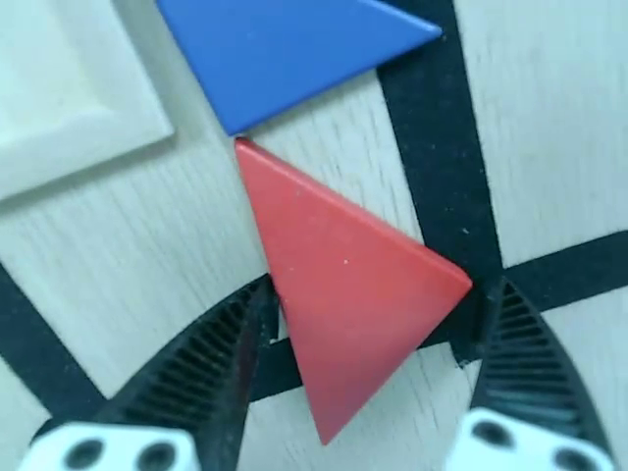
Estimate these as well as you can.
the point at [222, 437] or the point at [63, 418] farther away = point at [63, 418]
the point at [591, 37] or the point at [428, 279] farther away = point at [428, 279]
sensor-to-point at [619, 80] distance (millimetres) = 98
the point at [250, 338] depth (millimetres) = 106
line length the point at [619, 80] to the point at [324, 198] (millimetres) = 70
